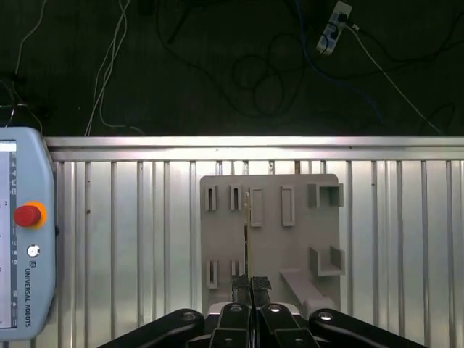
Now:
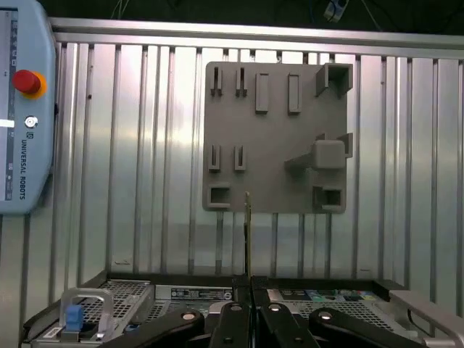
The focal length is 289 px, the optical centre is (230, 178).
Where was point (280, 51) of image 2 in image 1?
[273, 161]
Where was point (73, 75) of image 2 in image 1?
[71, 192]
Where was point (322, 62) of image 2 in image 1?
[314, 170]
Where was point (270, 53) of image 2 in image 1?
[263, 162]
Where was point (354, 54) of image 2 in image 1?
[344, 160]
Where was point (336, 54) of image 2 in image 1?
[326, 160]
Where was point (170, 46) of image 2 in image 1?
[164, 161]
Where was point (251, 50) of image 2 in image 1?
[244, 161]
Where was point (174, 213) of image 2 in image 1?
hidden
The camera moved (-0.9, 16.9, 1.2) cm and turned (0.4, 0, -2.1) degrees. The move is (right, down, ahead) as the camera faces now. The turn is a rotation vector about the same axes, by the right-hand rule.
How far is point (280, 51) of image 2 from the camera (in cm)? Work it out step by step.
Same point in image 1: (273, 161)
Lens distortion: small
With the camera's turn undone = (273, 161) rotated by (-0.4, 0, 2.1) degrees = (274, 165)
Parallax in y = 165 - 51 = 114 px
Pixels from centre = 165 - 178 = -13 px
Depth = (focal length * move down - pixels from centre * move ahead) / parallax = (289 * 16.9 - (-13) * 1.2) / 114 = (4884.1 - (-15.6)) / 114 = 4899.7 / 114 = 43.0 cm
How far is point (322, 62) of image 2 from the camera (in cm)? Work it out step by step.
Same point in image 1: (314, 170)
Lens distortion: small
With the camera's turn undone = (314, 170) rotated by (-0.4, 0, 2.1) degrees = (314, 175)
Parallax in y = 175 - 62 = 113 px
Pixels from centre = 175 - 178 = -3 px
Depth = (focal length * move down - pixels from centre * move ahead) / parallax = (289 * 16.9 - (-3) * 1.2) / 113 = (4884.1 - (-3.6)) / 113 = 4887.7 / 113 = 43.3 cm
